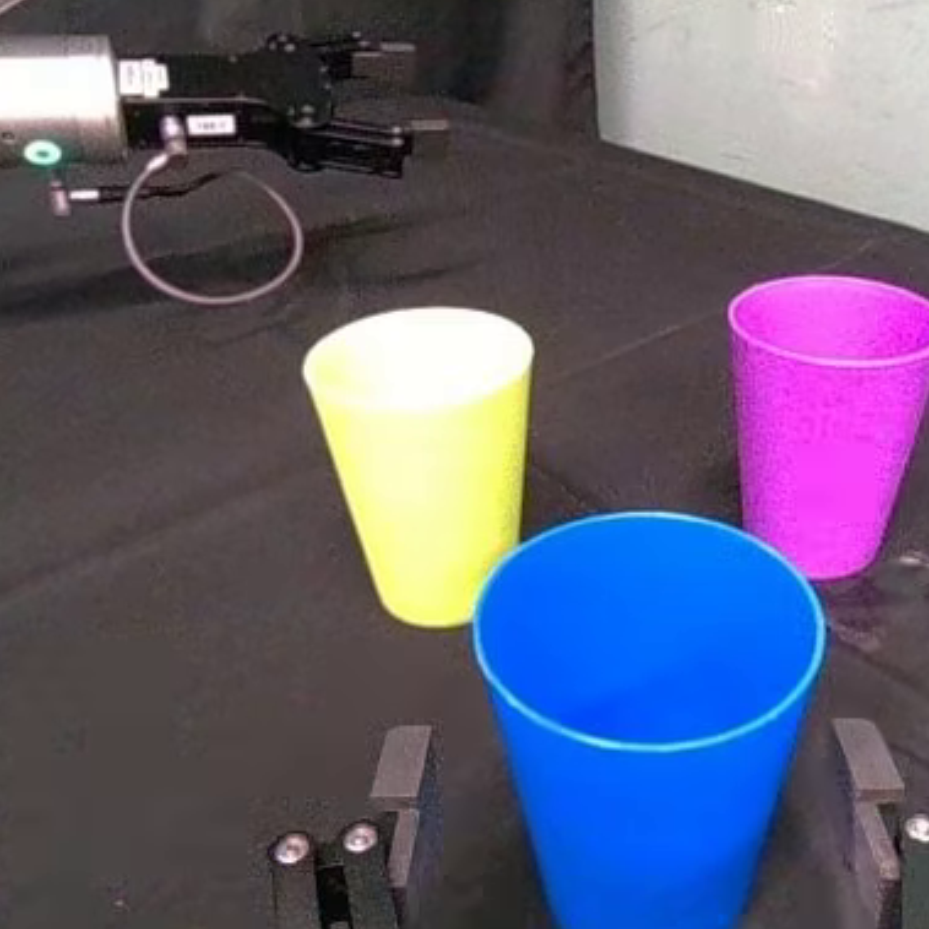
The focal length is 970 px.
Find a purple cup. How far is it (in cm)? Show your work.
Position in the image: (832, 420)
Edge pixels: (733, 393), (912, 452)
Span in pixels = sqrt((912 - 733)^2 + (452 - 393)^2) = 188 px
Actual span: about 5.6 cm
Distance from the camera = focal length * actual span / span in pixels = 970 * 5.6 / 188 = 28.9 cm
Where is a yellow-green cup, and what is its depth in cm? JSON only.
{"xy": [420, 457], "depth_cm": 25.1}
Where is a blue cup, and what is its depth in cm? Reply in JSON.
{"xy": [653, 714], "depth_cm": 22.6}
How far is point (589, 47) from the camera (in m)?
1.04
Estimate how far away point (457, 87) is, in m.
1.00
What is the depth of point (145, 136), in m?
0.45
